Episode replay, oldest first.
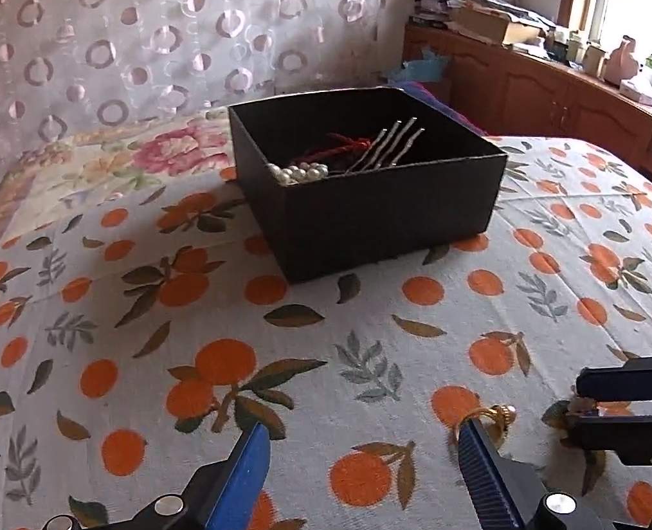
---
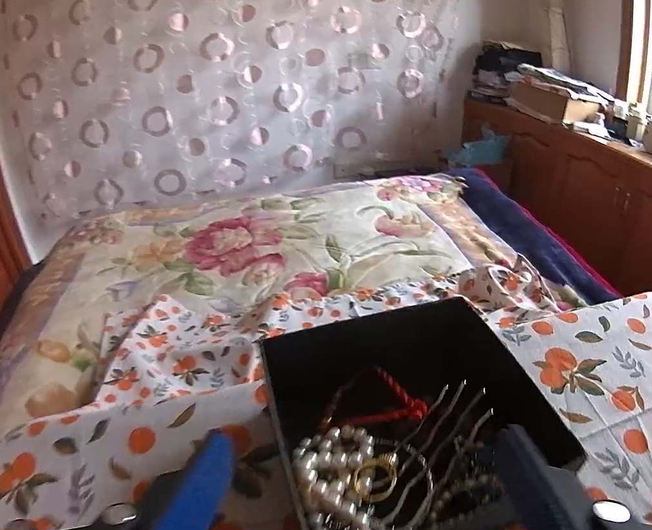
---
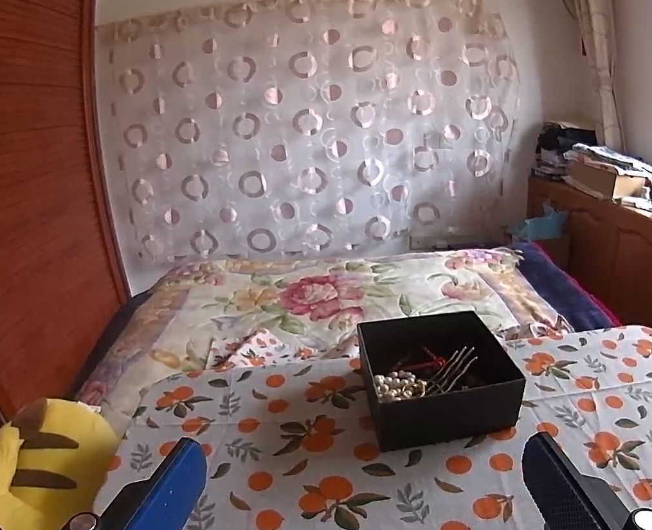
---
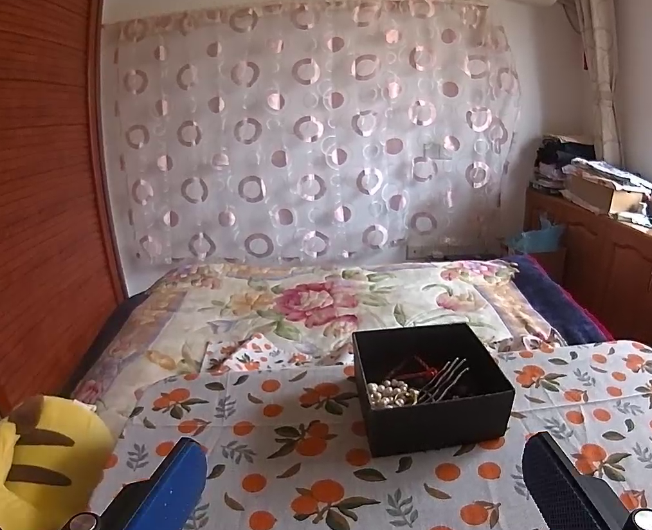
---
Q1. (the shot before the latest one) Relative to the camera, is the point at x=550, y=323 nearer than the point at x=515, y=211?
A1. Yes.

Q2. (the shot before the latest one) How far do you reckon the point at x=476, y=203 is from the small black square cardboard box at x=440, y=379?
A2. ~203.6 cm.

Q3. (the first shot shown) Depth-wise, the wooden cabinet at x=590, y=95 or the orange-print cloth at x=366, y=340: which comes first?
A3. The orange-print cloth.

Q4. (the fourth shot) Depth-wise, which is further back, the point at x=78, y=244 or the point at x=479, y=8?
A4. The point at x=479, y=8.

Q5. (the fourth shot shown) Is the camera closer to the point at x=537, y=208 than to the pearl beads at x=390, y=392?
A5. No.

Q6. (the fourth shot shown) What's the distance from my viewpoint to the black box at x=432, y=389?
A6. ~34.5 cm.

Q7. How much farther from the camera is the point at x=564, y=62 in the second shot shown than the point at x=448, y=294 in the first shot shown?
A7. 139.6 cm.

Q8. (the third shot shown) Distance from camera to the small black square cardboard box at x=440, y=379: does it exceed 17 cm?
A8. Yes.

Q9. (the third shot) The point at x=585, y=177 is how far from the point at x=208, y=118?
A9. ~195.9 cm.

